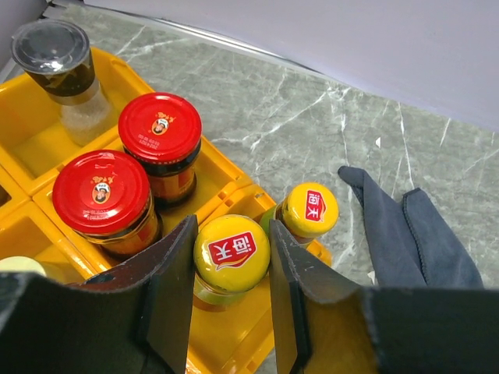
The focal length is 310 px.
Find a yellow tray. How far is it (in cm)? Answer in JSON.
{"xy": [37, 146], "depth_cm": 35.6}
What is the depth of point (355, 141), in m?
0.45
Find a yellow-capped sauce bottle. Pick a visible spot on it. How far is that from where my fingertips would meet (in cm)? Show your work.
Where the fingertips would meet: pixel (236, 225), depth ≈ 14.9 cm
Yellow-capped sauce bottle: pixel (309, 213), depth ≈ 17.8 cm
Ahead = object depth - fingertip depth = 17.8 - 14.9 = 2.9 cm
Right of the fingertips ≈ 4.1 cm
Down from the fingertips ≈ -0.3 cm
Total distance = √(ahead² + right² + down²) = √(2.9² + 4.1² + (-0.3)²) = 5.0 cm
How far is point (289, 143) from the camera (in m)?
0.42
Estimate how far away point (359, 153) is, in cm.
43.8
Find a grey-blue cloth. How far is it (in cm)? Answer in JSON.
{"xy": [416, 251], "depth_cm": 38.4}
